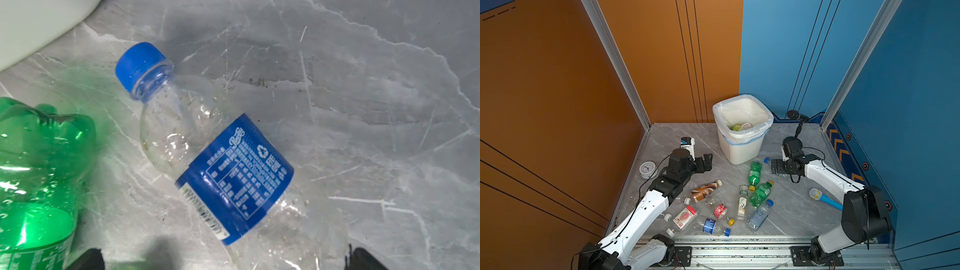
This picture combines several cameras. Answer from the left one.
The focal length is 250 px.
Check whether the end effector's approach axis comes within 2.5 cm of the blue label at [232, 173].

Yes

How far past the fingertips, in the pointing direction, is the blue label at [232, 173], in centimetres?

3.7 cm

